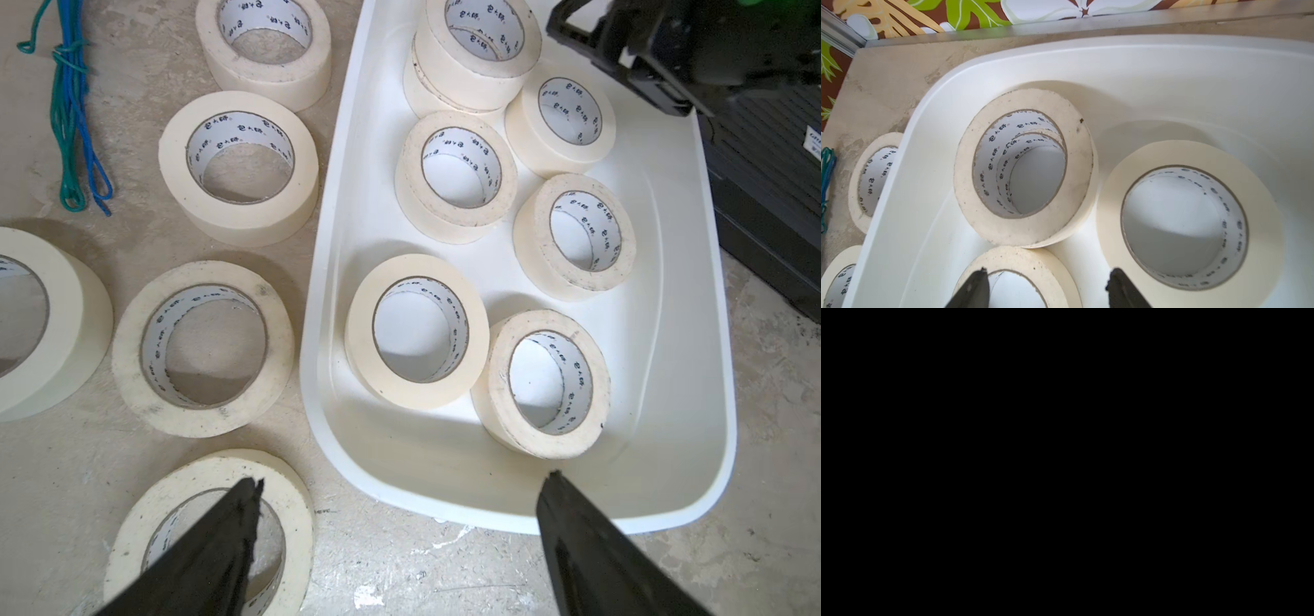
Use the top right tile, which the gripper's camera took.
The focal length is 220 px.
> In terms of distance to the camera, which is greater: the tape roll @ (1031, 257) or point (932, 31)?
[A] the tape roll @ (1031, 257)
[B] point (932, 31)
B
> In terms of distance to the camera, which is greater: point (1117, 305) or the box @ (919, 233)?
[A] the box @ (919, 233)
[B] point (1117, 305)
A
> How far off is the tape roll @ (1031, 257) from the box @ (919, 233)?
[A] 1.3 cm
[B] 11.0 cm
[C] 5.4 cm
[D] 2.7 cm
B
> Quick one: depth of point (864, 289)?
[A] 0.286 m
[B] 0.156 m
B
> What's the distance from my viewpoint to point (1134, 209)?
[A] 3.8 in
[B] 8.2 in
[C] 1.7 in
B
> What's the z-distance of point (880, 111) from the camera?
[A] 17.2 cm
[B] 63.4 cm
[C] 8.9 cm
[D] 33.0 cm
D
